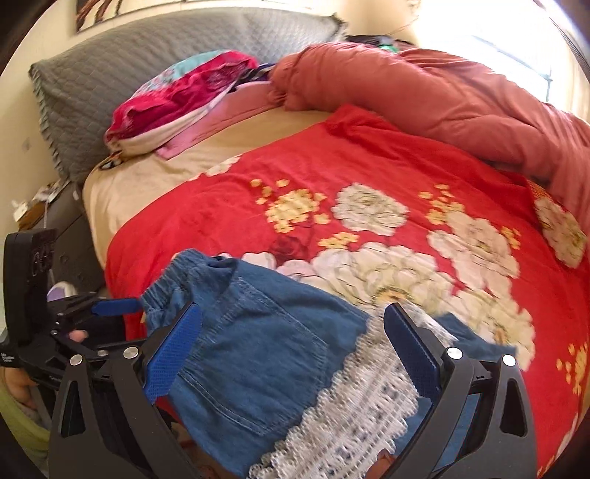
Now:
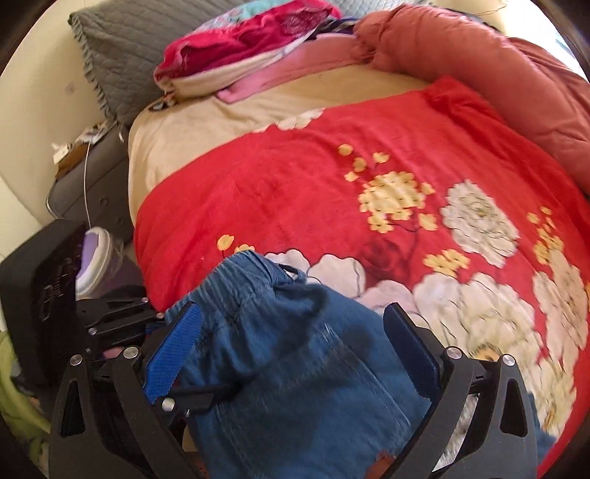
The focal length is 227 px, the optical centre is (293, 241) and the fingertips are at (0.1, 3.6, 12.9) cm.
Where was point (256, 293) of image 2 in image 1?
[197, 266]
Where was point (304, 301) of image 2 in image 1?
[226, 268]
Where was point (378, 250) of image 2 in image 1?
[283, 244]
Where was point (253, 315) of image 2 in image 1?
[196, 278]
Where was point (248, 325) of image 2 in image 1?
[193, 286]
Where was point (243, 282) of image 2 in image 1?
[188, 262]
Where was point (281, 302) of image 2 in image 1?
[212, 269]
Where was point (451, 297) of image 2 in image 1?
[344, 261]
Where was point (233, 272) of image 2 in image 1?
[181, 259]
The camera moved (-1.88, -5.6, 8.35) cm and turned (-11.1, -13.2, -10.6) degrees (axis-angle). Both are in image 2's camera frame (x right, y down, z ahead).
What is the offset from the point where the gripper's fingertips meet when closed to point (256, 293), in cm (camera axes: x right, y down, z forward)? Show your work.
Match in image 1: (197, 266)
Lens distortion: small
Corrected for the turn = (197, 266) rotated by (11.1, 13.2, 10.6) degrees = (255, 209)
Disparity in y = 209 − 293 = -84 px
Pixels from centre = 209 − 241 = -32 px
Depth = (focal length × move down − pixels from centre × move ahead) ÷ disparity = (227 × (-5.6) − (-32) × 8.35) ÷ (-84) = (-1271.2 − (-267.2)) ÷ (-84) = -1004 ÷ (-84) = 12.0 cm
Right of the camera = (x − centre x) × depth ÷ focal length = (256 − 293) × 12.0 ÷ 227 = -2.0 cm
Down from the camera = (y − centre y) × depth ÷ focal length = (293 − 241) × 12.0 ÷ 227 = 2.7 cm
Offset = (right, down, depth) − fingertips = (-2.0, 2.7, 12.0) − (0.1, 3.6, 12.9) = (-2.1, -0.9, -0.9) cm
Would the fingertips close on that exact spot? maybe
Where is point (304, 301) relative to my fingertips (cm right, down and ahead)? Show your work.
Match in image 1: (226, 268)
Lens distortion: small
Corrected for the turn = (226, 268) rotated by (11.1, 13.2, 10.6) degrees = (280, 216)
Disparity in y = 216 − 301 = -85 px
Pixels from centre = 216 − 241 = -25 px
Depth = (focal length × move down − pixels from centre × move ahead) ÷ disparity = (227 × (-5.6) − (-25) × 8.35) ÷ (-85) = (-1271.2 − (-208.75)) ÷ (-85) = -1062.45 ÷ (-85) = 12.5 cm
Right of the camera = (x − centre x) × depth ÷ focal length = (304 − 293) × 12.5 ÷ 227 = 0.6 cm
Down from the camera = (y − centre y) × depth ÷ focal length = (301 − 241) × 12.5 ÷ 227 = 3.3 cm
Offset = (right, down, depth) − fingertips = (0.6, 3.3, 12.5) − (0.1, 3.6, 12.9) = (0.5, -0.3, -0.4) cm
Would the fingertips close on that exact spot? yes
